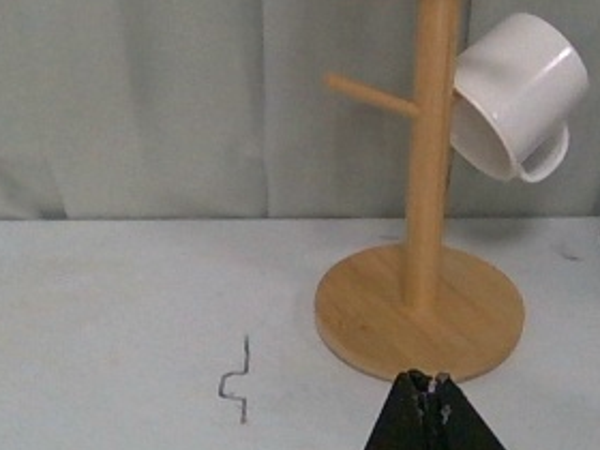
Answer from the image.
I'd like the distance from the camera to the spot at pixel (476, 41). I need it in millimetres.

Approx. 470 millimetres.

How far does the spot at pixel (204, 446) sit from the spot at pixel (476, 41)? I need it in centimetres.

Approx. 26.3 centimetres.

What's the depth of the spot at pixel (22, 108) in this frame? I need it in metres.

Approx. 0.561 metres.

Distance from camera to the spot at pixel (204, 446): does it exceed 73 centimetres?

No.

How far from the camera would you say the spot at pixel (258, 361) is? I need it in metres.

Approx. 0.500 metres.

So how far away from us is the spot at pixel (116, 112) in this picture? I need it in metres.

Approx. 0.553 metres.

